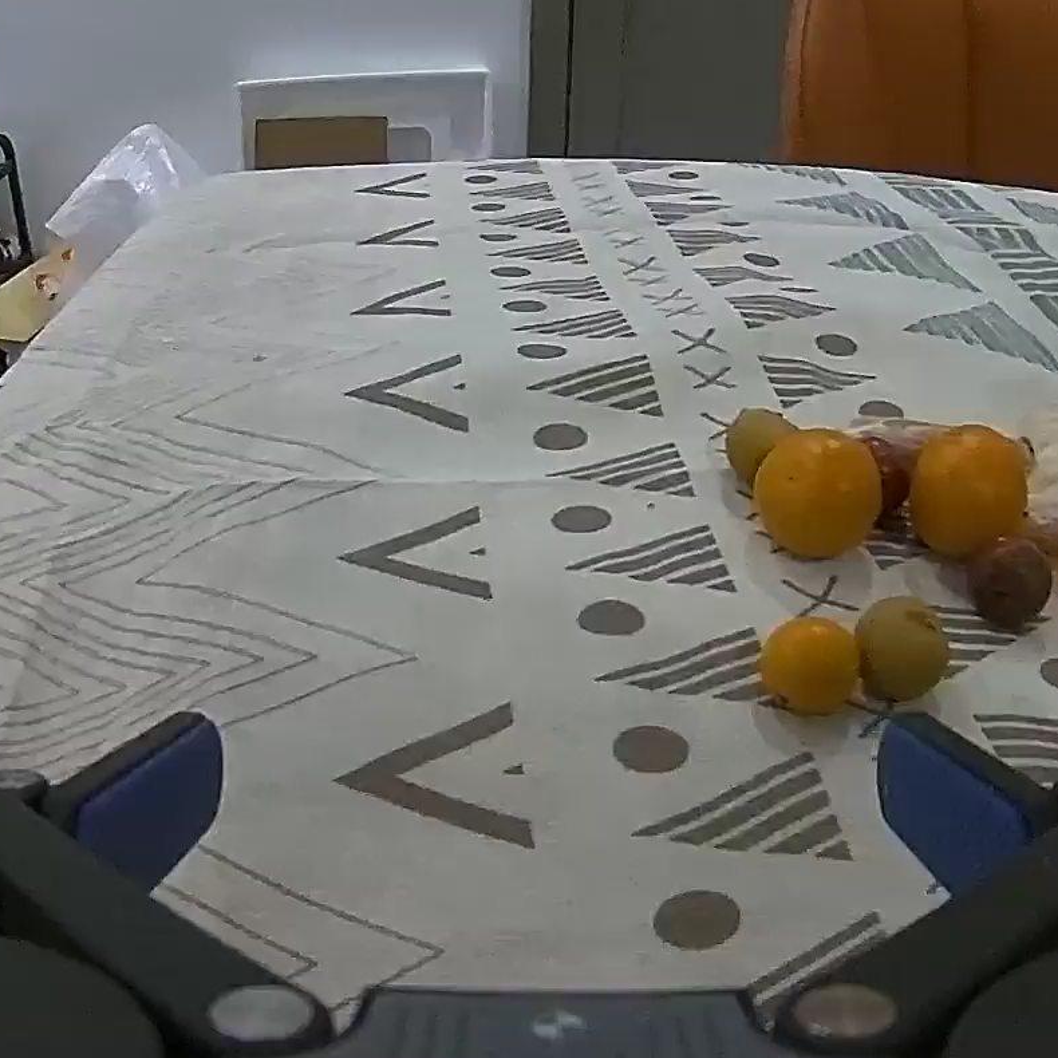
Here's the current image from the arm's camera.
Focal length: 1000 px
<question>how wide the orange seen at (820, 488) is, in centimetres?</question>
<answer>about 4.0 cm</answer>
<question>How far back from the lens is the orange seen at (820, 488), in centimetres?</question>
<answer>about 28.8 cm</answer>
<question>the depth at the green fruit seen at (901, 639), in centimetres?</question>
<answer>about 24.6 cm</answer>
